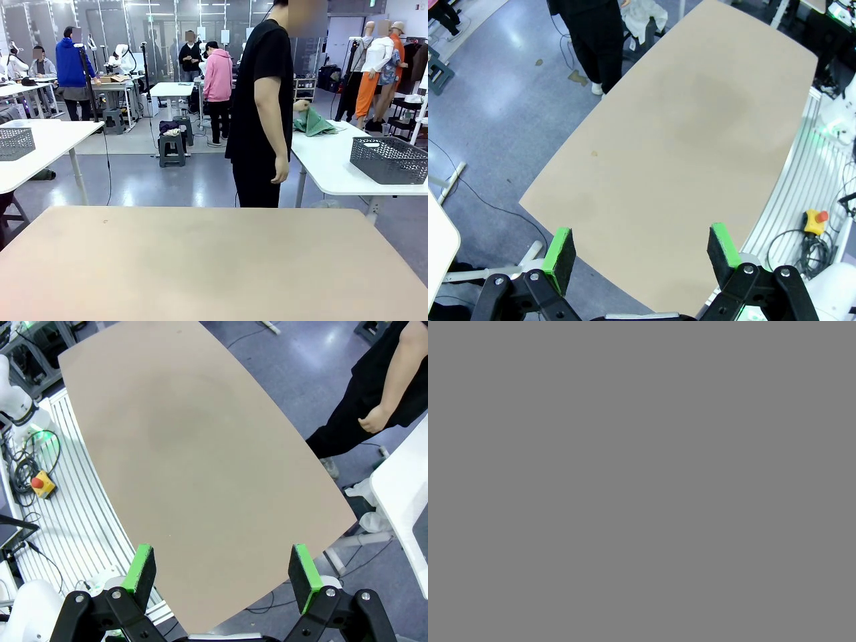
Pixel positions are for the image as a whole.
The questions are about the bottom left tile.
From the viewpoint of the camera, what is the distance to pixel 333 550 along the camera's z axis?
1483 millimetres

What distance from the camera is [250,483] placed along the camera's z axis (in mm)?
678

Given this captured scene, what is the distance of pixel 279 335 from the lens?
203.3 centimetres

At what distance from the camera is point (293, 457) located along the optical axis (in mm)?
706

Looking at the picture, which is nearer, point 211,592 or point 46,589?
point 46,589

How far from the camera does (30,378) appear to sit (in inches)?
60.00

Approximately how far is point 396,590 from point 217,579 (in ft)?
5.797

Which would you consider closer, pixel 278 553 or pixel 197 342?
pixel 278 553

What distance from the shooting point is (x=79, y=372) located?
768 mm

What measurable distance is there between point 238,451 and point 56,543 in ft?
2.351

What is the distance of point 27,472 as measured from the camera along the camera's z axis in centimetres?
79.6

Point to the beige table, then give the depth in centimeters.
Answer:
(186, 448), 69.8 centimeters

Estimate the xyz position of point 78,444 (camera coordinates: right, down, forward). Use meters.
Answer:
(-0.535, -0.166, 0.837)

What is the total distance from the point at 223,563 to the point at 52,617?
1.436ft

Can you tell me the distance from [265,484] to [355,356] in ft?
7.851

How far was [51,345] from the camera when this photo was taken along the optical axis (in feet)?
5.455

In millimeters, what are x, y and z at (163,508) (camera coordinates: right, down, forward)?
(-141, 58, 652)

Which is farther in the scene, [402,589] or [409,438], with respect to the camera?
[402,589]
